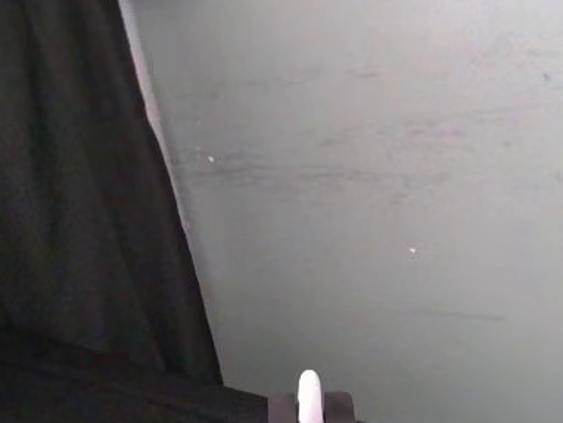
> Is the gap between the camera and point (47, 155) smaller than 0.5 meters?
nope
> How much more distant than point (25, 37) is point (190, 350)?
It's 0.177 meters deeper.
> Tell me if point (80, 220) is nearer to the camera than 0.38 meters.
nope
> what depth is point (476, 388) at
I'd say 0.802 meters.
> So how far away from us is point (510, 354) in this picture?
Point (510, 354) sits about 0.757 meters away.
